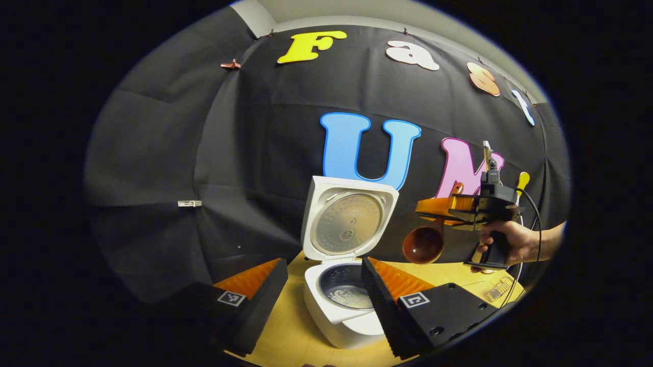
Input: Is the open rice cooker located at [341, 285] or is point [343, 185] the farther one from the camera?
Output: Looks like the open rice cooker located at [341, 285].
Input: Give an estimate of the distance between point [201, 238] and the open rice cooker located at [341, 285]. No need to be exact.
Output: I get 575 millimeters.
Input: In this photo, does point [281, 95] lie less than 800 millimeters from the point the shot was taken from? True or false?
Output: true
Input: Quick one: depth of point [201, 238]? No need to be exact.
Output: It's 503 millimeters away.
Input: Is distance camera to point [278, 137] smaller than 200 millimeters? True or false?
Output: false
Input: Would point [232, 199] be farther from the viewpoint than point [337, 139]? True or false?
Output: true
